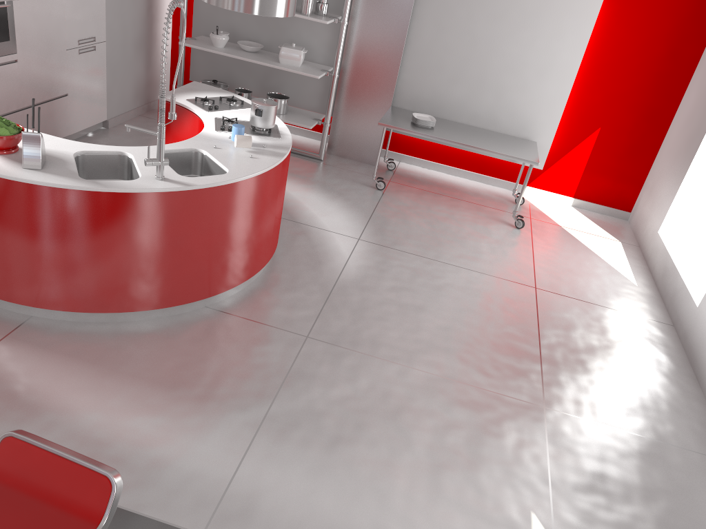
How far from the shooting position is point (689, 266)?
16.9 ft

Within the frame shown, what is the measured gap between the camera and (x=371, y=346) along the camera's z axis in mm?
3869

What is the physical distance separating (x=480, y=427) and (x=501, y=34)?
4.10 meters

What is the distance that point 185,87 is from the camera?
16.2ft

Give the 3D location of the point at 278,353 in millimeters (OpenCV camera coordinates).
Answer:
(-445, 531, 3640)

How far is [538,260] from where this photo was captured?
214 inches

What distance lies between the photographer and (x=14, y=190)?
10.2 ft

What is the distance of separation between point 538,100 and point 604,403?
3427mm

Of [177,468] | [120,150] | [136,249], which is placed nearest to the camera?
[177,468]

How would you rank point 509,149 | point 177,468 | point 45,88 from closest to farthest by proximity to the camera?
point 177,468 < point 45,88 < point 509,149

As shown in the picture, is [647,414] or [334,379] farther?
[647,414]

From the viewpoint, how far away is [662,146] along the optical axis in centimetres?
631

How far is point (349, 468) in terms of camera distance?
2.98 meters

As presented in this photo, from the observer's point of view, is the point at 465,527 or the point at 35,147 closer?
the point at 465,527

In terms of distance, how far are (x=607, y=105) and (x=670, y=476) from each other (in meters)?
4.15

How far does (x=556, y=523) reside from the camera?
2.93 metres

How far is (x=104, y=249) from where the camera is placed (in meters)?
3.31

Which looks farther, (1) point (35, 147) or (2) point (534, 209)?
(2) point (534, 209)

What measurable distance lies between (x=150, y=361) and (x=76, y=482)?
170cm

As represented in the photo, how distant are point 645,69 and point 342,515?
5.39 meters

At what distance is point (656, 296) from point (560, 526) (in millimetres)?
2995

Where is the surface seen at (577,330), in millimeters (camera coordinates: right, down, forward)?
(1658, 486, 4517)

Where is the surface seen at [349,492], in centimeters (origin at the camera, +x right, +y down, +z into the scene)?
(-2, 107, 286)
